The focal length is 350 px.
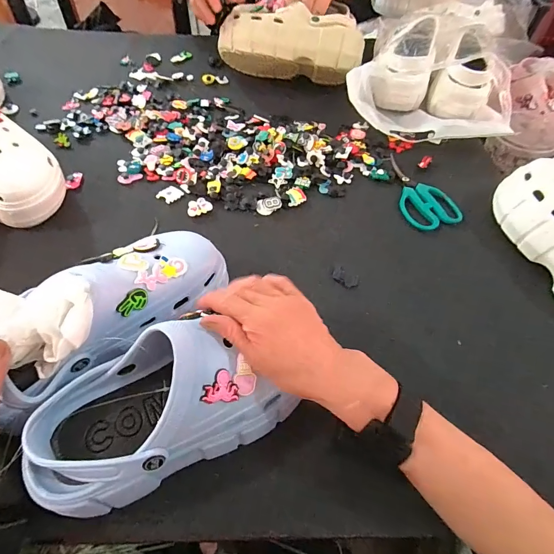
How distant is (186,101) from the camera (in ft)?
2.155

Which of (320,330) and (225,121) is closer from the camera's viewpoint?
(320,330)

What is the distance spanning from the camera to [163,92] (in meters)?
0.682

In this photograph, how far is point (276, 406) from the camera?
0.308 m

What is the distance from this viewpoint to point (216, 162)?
22.11 inches

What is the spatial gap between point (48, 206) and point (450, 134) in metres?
0.628

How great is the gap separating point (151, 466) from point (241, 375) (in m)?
0.092

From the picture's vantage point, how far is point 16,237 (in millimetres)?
475

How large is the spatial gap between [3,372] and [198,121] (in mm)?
496

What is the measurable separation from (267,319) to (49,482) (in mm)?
200

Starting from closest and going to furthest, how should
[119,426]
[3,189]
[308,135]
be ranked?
[119,426]
[3,189]
[308,135]

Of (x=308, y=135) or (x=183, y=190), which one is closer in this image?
(x=183, y=190)

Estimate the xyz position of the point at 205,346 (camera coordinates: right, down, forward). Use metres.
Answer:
(-0.057, 0.055, 0.279)

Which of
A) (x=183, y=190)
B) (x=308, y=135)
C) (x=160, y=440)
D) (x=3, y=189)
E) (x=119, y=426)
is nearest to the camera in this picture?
(x=160, y=440)

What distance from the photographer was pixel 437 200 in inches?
20.92

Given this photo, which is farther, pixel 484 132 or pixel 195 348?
pixel 484 132

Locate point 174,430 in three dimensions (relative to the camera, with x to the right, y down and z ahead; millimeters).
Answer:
(-77, 115, 262)

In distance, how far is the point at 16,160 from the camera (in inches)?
17.64

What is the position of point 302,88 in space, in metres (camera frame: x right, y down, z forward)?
(0.054, -0.397, 0.740)

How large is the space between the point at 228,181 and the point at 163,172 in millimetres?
106

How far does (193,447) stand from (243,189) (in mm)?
368

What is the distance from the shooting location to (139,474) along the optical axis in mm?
266

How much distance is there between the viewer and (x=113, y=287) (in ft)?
0.995
